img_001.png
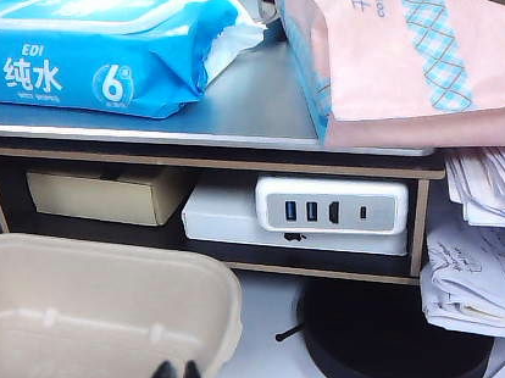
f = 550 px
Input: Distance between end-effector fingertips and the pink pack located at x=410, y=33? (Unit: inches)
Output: 7.9
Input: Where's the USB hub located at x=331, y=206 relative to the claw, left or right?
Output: right
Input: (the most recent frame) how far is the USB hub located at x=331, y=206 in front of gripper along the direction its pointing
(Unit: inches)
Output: 6.7
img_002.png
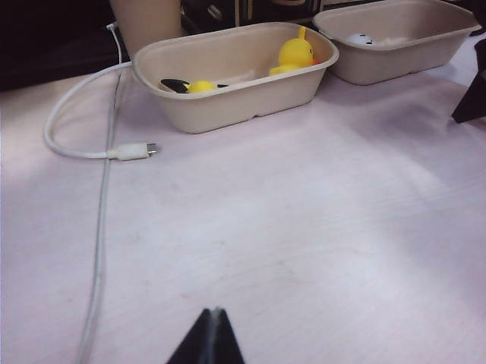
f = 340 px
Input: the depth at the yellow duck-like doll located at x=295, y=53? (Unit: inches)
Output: 13.1
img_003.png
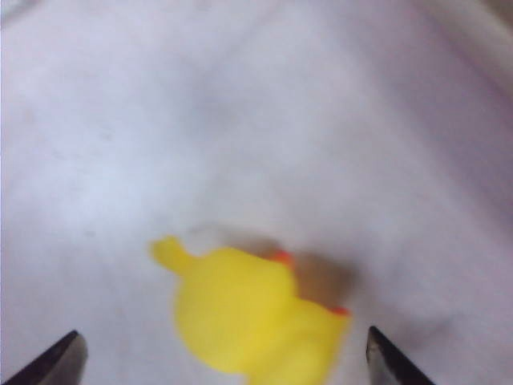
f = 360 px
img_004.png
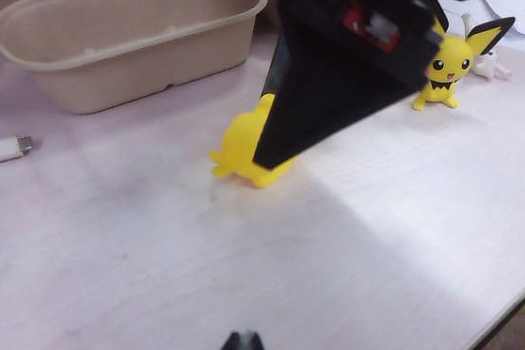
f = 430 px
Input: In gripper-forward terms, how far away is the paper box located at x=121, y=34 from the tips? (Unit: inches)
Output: 11.7
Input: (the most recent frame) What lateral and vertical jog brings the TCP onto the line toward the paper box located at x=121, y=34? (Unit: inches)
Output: left 5.1, then up 0.4
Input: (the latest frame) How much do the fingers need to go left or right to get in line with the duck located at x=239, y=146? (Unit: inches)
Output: left 0.7
